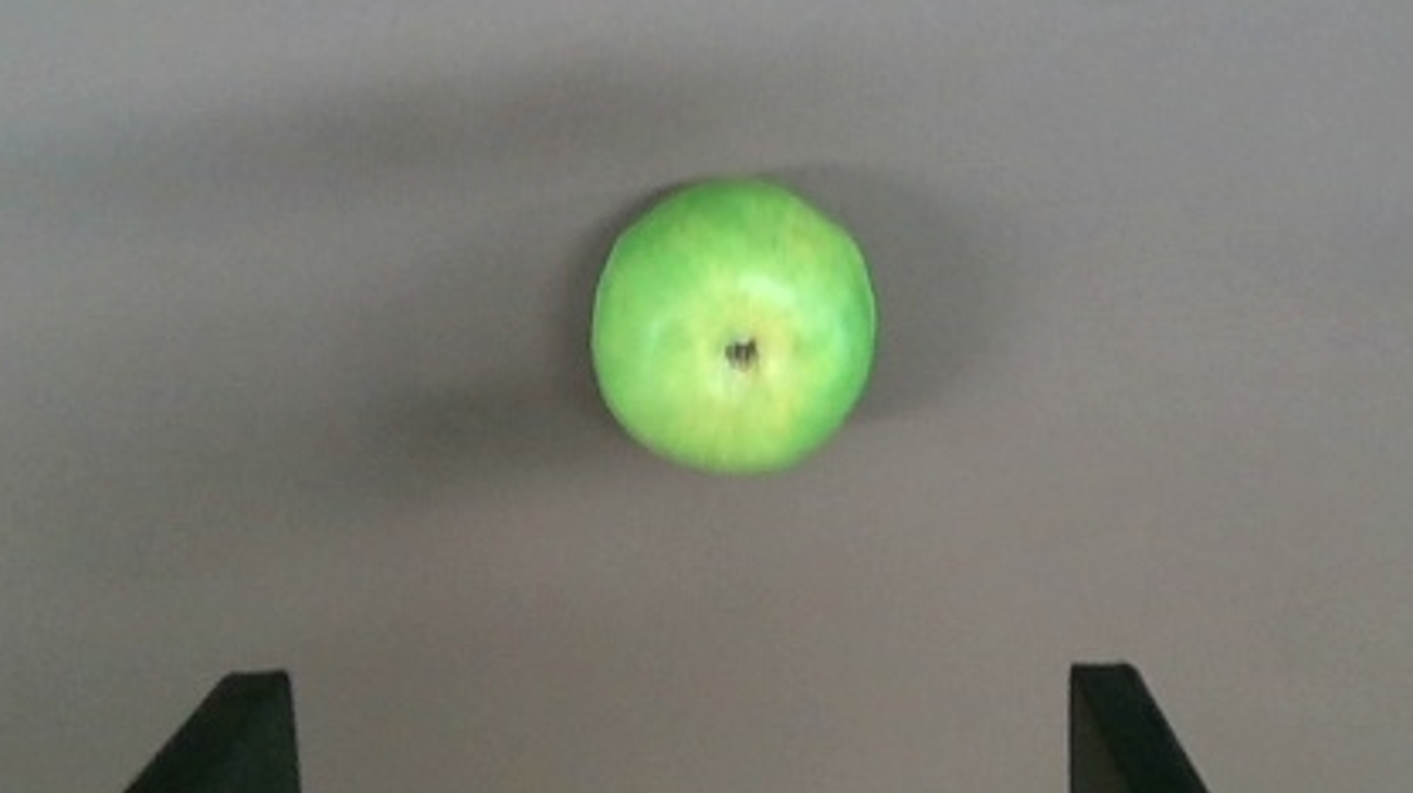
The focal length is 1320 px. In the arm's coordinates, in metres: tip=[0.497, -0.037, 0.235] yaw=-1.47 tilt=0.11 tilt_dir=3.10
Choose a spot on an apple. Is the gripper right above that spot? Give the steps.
Apple: at (736, 296)
Going straight down, the gripper lands at: (733, 291)
Offset right in the image ~ 0.001 m
Offset up in the image ~ -0.001 m
Image right, in the arm's axes = (cos(yaw), sin(yaw)) = (cos(-1.47), sin(-1.47)) = (0.101, -0.995)
Image up, in the arm's axes = (-sin(yaw), cos(yaw)) = (0.995, 0.101)
Move = offset right * image right + offset up * image up = 0.001 * (0.101, -0.995) + (-0.001) * (0.995, 0.101) = (-0.001, -0.001) m
Target = tip + move = (0.497, -0.037) + (-0.001, -0.001) = (0.496, -0.038) m
Distance to move = sqrt((-0.001)**2 + (-0.001)**2) = 0.001 m
Lined up (within 0.02 m)? 0.001 < 0.02, so yes
